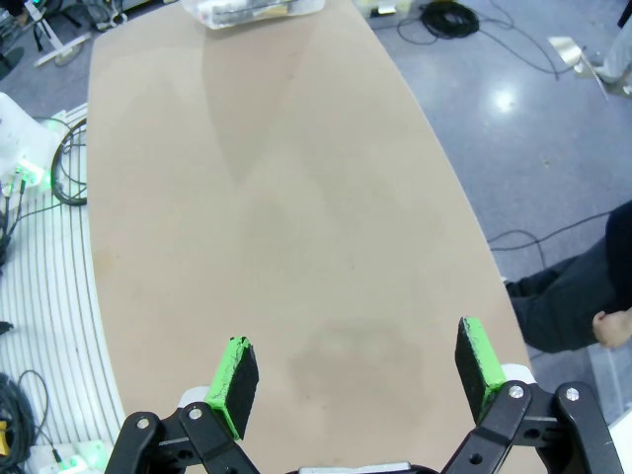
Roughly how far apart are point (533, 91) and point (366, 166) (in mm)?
1787

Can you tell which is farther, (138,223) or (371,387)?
(138,223)

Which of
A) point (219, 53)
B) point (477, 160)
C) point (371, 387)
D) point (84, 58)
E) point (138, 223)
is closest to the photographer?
point (371, 387)

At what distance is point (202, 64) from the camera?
1.979 feet

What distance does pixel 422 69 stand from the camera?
1.679 m

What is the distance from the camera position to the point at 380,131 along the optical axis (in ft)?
1.817

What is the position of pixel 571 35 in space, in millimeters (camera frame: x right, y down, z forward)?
(1882, -1548, 1827)

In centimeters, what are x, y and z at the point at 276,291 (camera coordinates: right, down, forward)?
(-5.6, 6.5, 48.5)

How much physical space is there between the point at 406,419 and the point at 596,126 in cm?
217.6

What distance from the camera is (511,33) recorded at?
178.9 cm

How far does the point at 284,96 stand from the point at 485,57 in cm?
174.1

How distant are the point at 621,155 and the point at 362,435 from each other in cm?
226.2

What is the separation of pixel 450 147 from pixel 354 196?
1.242 meters

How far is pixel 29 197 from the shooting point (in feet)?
2.237

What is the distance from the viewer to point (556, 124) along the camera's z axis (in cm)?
160.0

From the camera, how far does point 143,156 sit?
55.0 cm

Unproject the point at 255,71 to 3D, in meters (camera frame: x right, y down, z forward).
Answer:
(-0.112, -0.314, 0.594)

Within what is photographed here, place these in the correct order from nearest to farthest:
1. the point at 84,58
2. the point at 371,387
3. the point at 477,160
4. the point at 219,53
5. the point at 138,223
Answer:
1. the point at 371,387
2. the point at 138,223
3. the point at 219,53
4. the point at 477,160
5. the point at 84,58

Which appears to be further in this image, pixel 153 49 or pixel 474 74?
pixel 474 74

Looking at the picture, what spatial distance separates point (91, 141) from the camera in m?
0.564

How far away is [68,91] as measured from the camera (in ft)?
5.566

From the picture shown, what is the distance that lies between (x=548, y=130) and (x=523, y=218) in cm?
59.3
